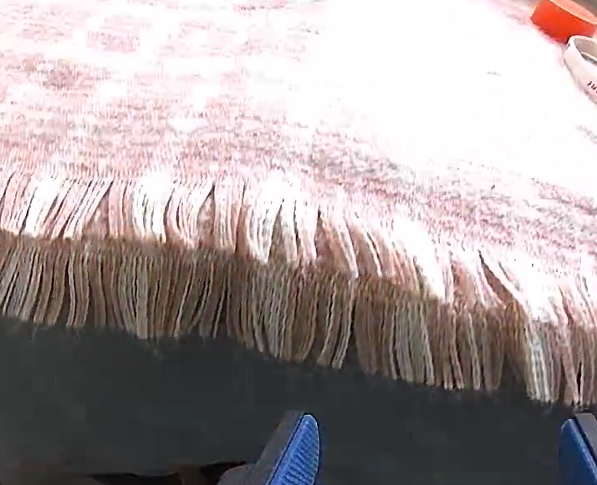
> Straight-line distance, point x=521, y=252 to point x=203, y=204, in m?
About 0.100 meters.
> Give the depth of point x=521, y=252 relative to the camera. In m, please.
About 0.155 meters.
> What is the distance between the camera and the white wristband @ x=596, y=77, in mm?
About 249 millimeters.
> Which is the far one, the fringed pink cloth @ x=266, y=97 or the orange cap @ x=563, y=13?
The orange cap.
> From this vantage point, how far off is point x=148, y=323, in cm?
About 14.5 centimeters.
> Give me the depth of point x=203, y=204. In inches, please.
About 5.9 inches.
